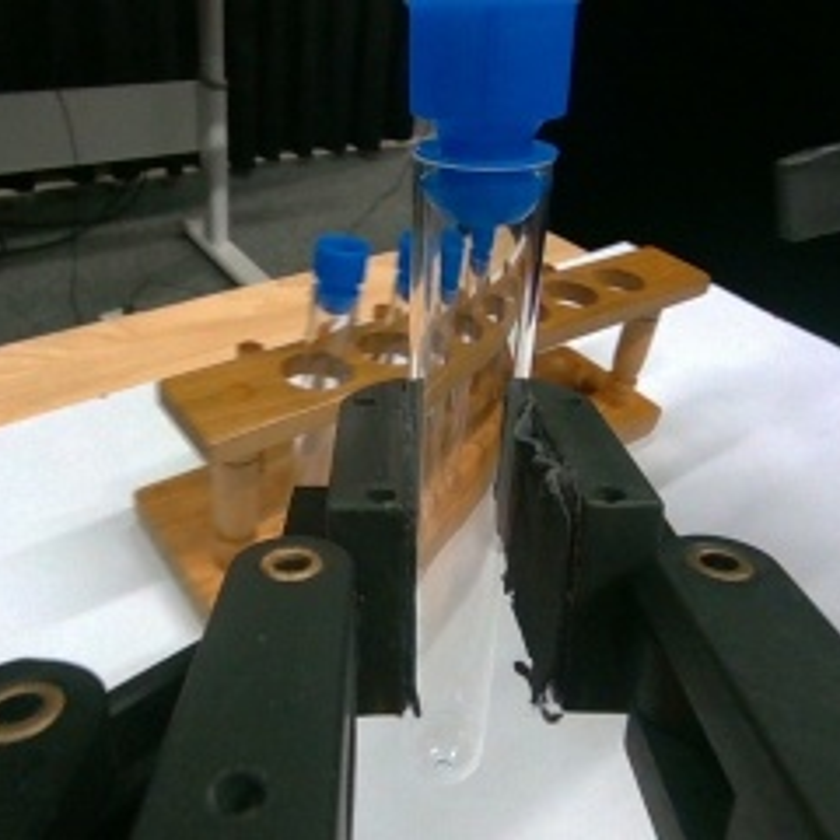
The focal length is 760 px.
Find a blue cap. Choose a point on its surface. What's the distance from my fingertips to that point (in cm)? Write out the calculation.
Where the fingertips would meet: at (453, 472), depth ≈ 11.4 cm
Blue cap: at (488, 43), depth ≈ 6.0 cm
Forward = object depth − fingertip depth = 6.0 − 11.4 = -5.4 cm
Right of the fingertips ≈ -0.2 cm
Down from the fingertips ≈ -3.7 cm
Distance = √(forward² + right² + down²) = √((-5.4)² + (-0.2)² + (-3.7)²) = 6.5 cm
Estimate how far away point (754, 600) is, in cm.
6.1
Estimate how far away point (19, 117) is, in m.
1.479
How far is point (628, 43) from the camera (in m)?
1.119
